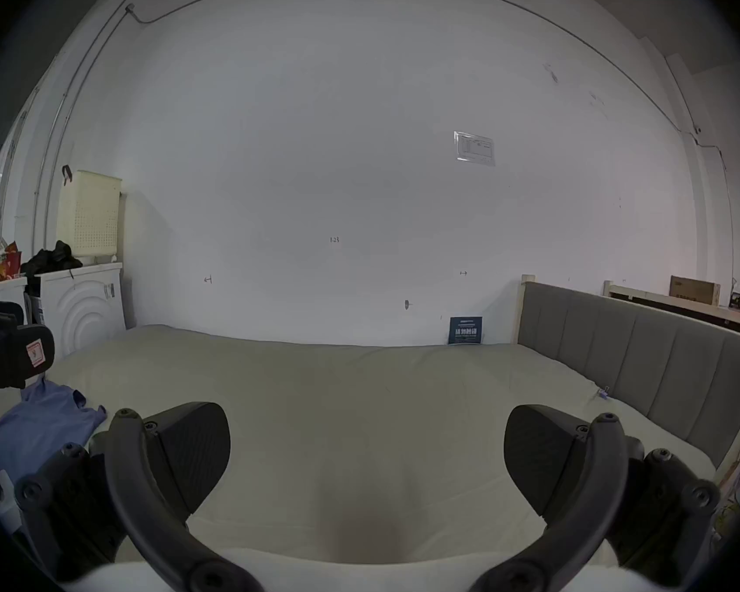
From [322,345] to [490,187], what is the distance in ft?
3.63

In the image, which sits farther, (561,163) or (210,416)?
(561,163)

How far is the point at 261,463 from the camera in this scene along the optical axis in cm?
38.4

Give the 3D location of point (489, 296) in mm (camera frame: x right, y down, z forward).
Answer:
(600, 8, 1153)

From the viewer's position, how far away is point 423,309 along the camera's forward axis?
1144mm

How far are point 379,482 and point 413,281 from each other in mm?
869

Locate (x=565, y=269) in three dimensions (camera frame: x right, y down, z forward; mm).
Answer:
(1145, -141, 1158)

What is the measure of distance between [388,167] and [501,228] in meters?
0.63

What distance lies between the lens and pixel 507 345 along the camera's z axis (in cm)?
106.1

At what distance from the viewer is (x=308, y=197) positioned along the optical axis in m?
1.04

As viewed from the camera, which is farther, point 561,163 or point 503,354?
point 561,163

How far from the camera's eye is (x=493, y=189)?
3.510 feet

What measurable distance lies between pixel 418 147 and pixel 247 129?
2.817 feet

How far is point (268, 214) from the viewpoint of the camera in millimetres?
1036

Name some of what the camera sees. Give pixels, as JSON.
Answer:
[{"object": "shirt", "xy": [49, 423]}]

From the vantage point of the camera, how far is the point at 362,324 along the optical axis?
1137 millimetres

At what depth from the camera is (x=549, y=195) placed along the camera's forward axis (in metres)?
1.09

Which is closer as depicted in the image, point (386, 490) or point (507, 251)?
point (386, 490)
